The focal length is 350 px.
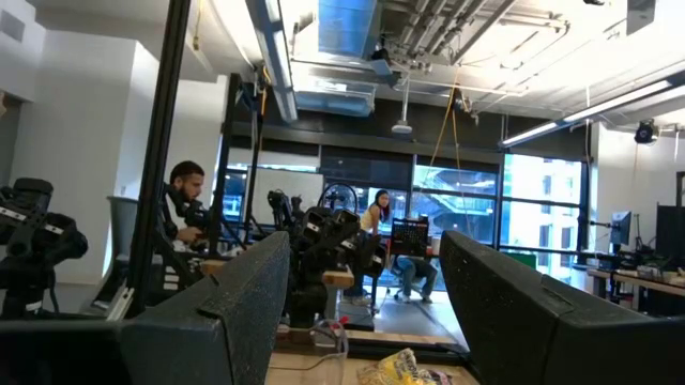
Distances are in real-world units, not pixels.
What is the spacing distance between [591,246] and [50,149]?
4.863 m

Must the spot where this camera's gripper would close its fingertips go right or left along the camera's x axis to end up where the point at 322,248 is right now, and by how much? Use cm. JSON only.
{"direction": "left", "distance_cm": 4.2}

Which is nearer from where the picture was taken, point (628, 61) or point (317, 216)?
point (317, 216)

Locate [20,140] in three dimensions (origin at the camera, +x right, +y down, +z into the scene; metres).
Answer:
(-2.442, -0.393, 2.649)

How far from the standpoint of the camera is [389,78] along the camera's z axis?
309.2 centimetres

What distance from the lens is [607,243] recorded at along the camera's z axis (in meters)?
3.286

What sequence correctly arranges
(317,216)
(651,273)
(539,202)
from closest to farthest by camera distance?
1. (317,216)
2. (651,273)
3. (539,202)

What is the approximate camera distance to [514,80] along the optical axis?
317.6 centimetres

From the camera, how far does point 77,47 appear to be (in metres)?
2.750

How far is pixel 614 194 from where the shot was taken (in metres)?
3.327

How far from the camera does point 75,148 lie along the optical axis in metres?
2.674

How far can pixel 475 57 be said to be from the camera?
9.571 ft

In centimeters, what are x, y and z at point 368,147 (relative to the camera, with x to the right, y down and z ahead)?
(29.5, -46.8, 365.0)

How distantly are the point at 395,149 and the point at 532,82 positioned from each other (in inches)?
54.44

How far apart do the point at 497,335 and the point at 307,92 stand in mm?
3344

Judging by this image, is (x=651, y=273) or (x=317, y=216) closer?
(x=317, y=216)

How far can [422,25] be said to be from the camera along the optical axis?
2.565 meters

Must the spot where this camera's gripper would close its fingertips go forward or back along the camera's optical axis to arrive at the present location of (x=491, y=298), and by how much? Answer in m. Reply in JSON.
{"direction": "back", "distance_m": 0.031}

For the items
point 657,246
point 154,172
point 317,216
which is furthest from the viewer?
point 657,246

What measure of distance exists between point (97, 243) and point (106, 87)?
48.07 inches

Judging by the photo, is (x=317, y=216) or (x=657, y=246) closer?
(x=317, y=216)

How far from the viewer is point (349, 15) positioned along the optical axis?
7.280 feet

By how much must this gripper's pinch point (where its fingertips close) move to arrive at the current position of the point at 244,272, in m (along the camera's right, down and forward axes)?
(-0.032, -0.001, -0.031)

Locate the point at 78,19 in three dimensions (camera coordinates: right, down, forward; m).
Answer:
(-2.080, -1.371, 2.754)

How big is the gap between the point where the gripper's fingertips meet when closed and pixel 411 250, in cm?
310.3

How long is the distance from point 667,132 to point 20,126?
5461 millimetres

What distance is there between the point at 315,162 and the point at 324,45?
1.302 metres
